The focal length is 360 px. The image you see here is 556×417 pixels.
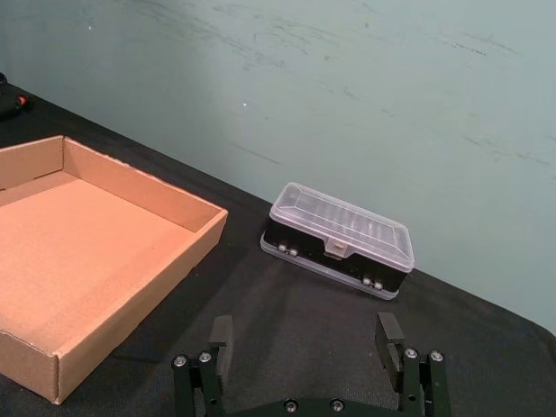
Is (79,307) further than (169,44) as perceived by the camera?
No

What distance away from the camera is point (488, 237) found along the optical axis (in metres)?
0.66

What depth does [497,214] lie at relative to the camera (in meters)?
0.63

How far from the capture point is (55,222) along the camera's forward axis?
0.31 meters

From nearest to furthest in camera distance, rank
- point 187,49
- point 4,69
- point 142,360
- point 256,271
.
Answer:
1. point 142,360
2. point 256,271
3. point 187,49
4. point 4,69

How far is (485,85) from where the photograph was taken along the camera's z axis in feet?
1.87

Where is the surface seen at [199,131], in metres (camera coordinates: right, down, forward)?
(-0.173, -0.171, 0.780)

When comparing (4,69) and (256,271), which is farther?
(4,69)

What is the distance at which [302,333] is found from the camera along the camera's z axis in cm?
29.8

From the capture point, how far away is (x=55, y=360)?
178mm

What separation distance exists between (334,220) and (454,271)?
0.45 meters

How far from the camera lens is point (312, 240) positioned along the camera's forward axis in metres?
0.36

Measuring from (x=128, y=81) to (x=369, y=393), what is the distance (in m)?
0.79

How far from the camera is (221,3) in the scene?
665 millimetres

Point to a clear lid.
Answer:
(339, 239)

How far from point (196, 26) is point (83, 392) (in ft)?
2.23

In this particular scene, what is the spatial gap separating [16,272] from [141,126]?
0.63m

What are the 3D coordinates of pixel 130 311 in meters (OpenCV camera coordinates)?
(-0.096, 0.066, 0.228)
